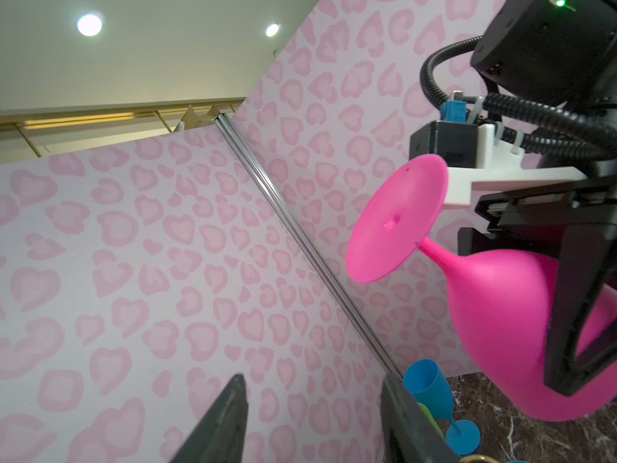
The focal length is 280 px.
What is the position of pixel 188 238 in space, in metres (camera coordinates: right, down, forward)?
(-0.273, 0.015, 0.637)

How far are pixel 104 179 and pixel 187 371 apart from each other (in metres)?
0.393

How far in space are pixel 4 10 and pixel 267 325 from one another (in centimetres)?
181.6

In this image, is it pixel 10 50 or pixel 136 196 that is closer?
pixel 136 196

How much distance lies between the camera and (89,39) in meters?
1.621

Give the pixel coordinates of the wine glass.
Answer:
(496, 309)

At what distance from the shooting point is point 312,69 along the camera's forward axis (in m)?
0.701

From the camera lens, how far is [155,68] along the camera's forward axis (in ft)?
6.910

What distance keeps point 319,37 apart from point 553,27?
61.3 cm

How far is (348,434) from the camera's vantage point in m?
0.694

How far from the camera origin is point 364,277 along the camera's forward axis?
14.8cm

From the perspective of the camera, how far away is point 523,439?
528 mm

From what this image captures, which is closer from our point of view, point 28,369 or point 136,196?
point 28,369

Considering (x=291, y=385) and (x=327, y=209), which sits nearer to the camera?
(x=291, y=385)

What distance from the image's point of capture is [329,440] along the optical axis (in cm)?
65.0

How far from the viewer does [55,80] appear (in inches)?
66.81

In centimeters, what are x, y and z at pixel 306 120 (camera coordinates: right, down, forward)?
(-0.7, -28.2, 75.3)

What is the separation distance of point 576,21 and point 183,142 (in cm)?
76.3
